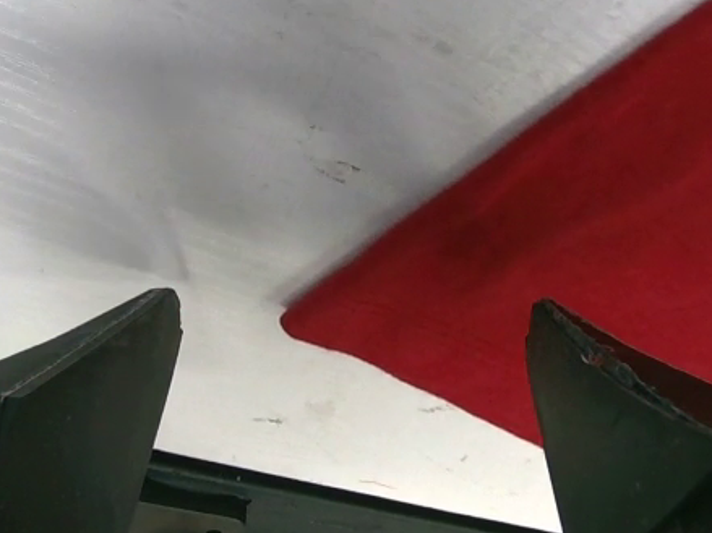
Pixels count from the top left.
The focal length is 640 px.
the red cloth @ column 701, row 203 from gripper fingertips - 0.085 meters.
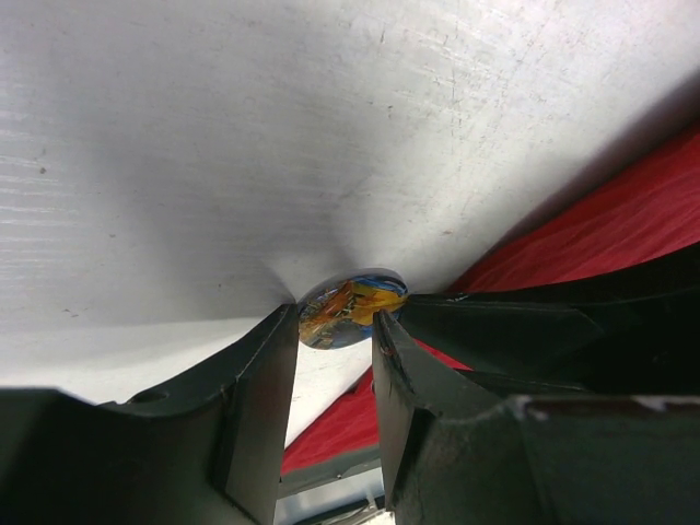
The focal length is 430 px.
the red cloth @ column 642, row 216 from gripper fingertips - 0.145 meters.
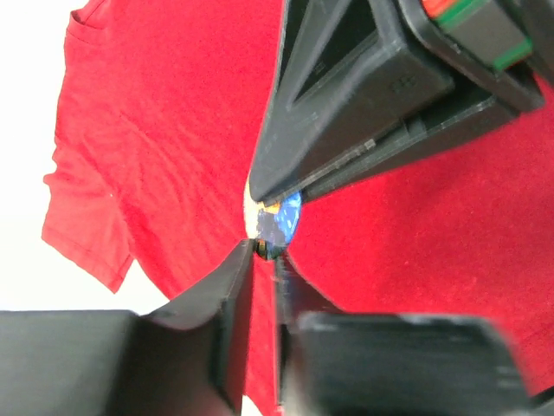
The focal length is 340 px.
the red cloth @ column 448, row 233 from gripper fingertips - 0.190 meters.
